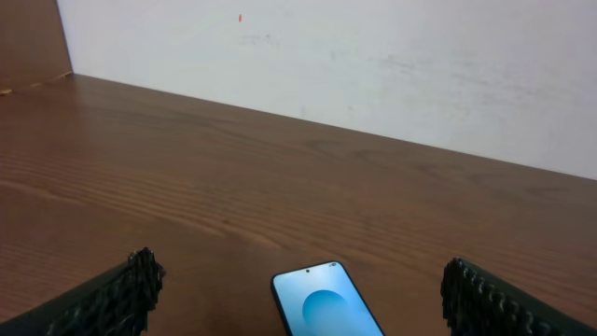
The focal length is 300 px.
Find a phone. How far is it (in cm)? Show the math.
Position in the image: (298, 274)
Opposite edges: (282, 317), (361, 297)
Span in pixels = sqrt((361 - 282)^2 + (317 - 297)^2) = 81 px
Real span ≈ 7.3 cm
Distance = focal length * real span / span in pixels = 300 * 7.3 / 81 = 27.0 cm
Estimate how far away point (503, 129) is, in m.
0.578
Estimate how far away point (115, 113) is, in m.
0.509
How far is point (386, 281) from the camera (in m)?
0.306
